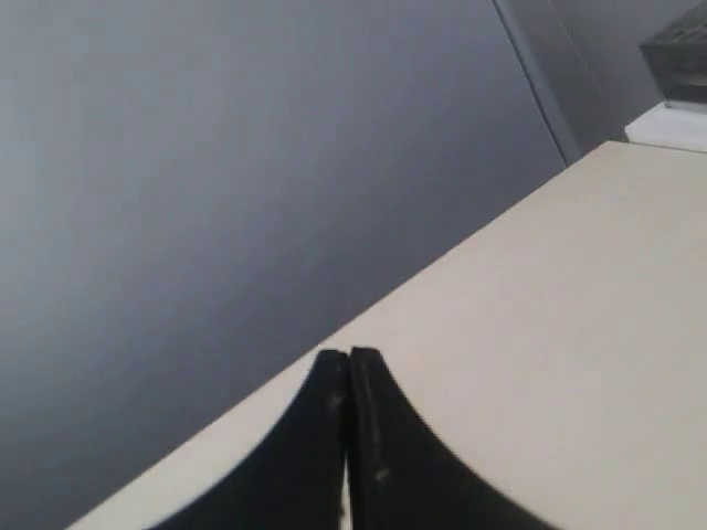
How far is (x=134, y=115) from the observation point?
738 mm

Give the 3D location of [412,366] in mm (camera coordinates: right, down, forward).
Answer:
(60, 122, 537)

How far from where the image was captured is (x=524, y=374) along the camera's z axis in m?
0.437

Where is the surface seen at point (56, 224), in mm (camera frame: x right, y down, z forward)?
(-400, -23, 746)

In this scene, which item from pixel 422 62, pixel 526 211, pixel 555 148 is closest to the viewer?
pixel 526 211

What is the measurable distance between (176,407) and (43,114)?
45.8 centimetres

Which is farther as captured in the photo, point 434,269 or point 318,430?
point 434,269

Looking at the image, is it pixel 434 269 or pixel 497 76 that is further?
pixel 497 76

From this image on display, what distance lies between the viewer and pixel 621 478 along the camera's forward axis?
320 millimetres

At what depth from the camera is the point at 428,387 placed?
497 millimetres

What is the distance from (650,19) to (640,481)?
0.641 meters

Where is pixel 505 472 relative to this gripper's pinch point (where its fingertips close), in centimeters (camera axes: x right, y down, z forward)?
(10.5, 12.4, 25.2)

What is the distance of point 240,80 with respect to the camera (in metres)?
0.763

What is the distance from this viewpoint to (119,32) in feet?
2.336

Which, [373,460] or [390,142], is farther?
[390,142]

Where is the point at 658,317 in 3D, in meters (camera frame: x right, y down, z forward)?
(0.226, 0.055, 0.403)

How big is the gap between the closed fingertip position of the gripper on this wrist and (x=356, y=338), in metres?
0.540

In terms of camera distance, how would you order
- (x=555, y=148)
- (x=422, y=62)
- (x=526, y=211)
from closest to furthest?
(x=526, y=211) < (x=422, y=62) < (x=555, y=148)

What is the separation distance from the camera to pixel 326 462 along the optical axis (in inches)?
2.91

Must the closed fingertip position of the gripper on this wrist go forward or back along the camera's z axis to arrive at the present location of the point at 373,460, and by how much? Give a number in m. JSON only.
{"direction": "back", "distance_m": 0.046}

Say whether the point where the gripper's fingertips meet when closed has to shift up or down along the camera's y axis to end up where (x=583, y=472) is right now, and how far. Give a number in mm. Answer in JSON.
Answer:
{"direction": "down", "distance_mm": 110}

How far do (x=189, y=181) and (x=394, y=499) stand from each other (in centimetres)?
75.7

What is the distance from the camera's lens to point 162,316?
80.7 centimetres

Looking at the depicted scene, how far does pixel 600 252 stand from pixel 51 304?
2.316 feet

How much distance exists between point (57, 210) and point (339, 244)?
0.395 metres

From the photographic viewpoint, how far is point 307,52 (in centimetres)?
77.8

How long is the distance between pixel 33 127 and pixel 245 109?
0.272 m
